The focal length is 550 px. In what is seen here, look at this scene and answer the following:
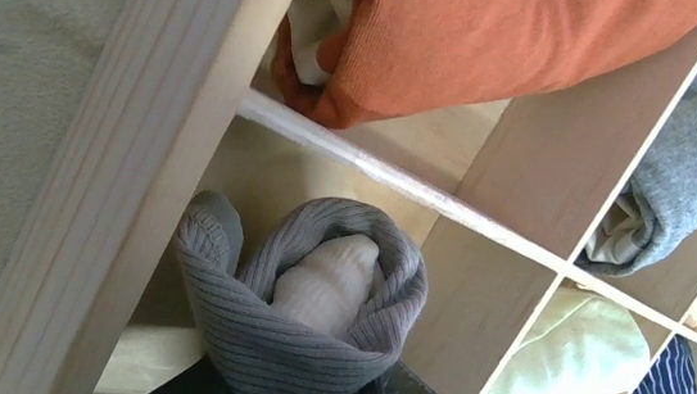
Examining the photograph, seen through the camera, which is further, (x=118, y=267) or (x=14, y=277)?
(x=14, y=277)

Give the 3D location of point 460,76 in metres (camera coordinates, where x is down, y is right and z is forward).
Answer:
(-0.023, 0.021, 0.107)

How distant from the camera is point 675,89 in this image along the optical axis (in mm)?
140

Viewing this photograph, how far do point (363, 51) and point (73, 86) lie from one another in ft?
0.192

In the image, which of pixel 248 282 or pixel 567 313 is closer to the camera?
pixel 248 282

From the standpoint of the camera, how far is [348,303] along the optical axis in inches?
4.18

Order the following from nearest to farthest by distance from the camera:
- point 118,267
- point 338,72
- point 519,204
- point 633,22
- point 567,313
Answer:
point 118,267, point 338,72, point 633,22, point 519,204, point 567,313

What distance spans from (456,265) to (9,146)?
12.0cm

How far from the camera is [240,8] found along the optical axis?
7.1 cm

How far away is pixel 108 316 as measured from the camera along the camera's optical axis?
0.078 meters

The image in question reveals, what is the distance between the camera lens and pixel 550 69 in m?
0.122

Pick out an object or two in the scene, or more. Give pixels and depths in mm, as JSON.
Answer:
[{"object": "organiser tray", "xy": [125, 167], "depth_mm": 81}, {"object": "grey underwear", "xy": [298, 321], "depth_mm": 93}]

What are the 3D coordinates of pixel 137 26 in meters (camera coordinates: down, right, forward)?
(-0.029, -0.036, 0.096)

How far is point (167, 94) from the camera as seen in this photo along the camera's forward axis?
7.8 cm

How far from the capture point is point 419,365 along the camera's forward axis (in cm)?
16.5

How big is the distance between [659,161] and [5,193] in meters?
0.166

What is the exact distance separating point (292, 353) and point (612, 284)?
184 mm

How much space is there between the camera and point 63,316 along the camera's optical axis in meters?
0.082
